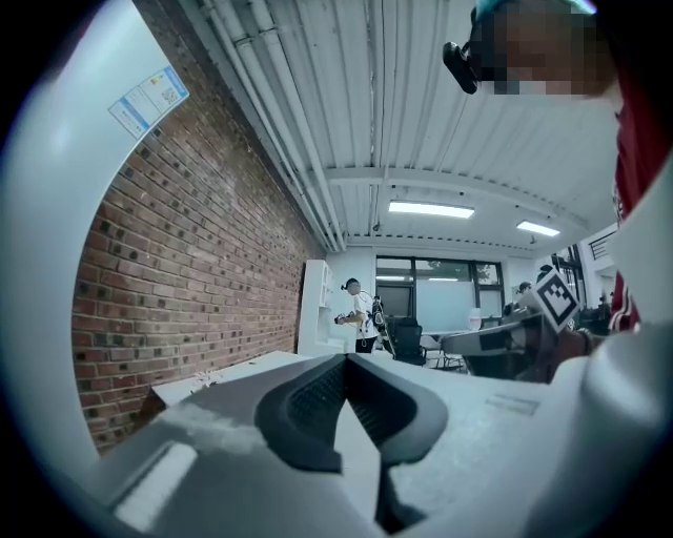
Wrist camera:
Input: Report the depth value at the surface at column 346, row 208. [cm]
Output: About 252.5 centimeters
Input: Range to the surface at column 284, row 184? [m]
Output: About 1.565 meters
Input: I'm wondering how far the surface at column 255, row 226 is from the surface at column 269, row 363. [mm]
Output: About 1118 millimeters
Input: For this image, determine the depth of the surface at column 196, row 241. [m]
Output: About 0.675 meters
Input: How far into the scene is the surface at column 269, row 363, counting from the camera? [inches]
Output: About 44.2 inches
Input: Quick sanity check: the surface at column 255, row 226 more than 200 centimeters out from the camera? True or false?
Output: False
